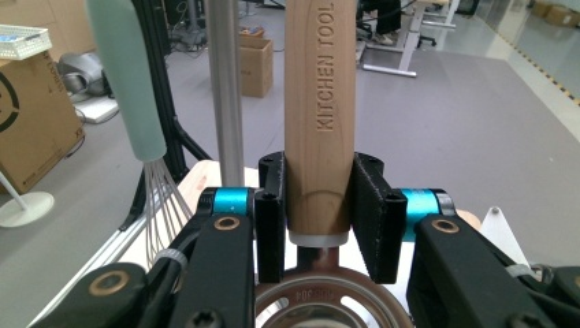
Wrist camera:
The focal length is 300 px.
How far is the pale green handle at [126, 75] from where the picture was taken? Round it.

I'd estimate 0.17 m.

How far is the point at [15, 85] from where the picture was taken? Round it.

I'd estimate 1.31 m.

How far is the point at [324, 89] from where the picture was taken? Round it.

I'd estimate 0.09 m.

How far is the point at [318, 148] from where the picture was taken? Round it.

I'd estimate 0.09 m.

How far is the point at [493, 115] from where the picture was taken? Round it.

I'd estimate 2.24 m.

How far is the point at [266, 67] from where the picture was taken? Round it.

I'd estimate 2.24 m.

